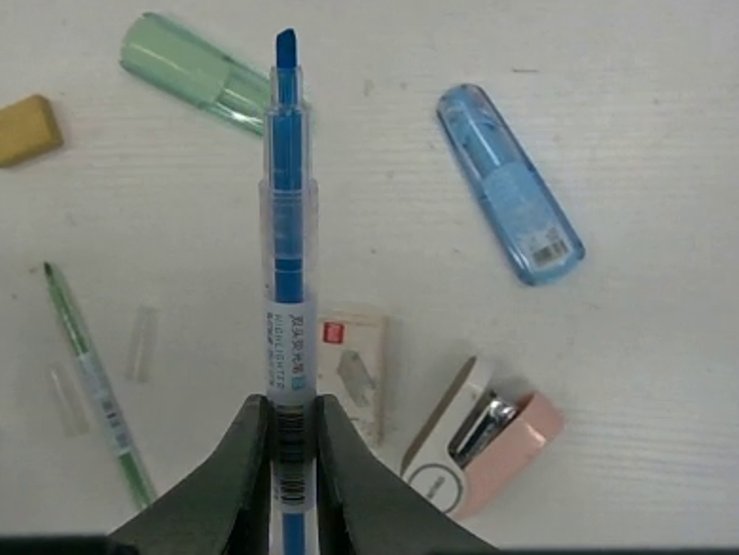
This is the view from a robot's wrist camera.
How far does the blue marker seen at (512, 184) lie from the point of view of this shot?
=> 29.6 centimeters
closer one? the blue pen seen at (287, 207) / the tan eraser seen at (18, 129)
=> The blue pen
distance from the tan eraser seen at (18, 129) to the blue marker seen at (512, 184)?
=> 21.1 centimeters
the depth at point (643, 40)?
=> 30.4 centimeters
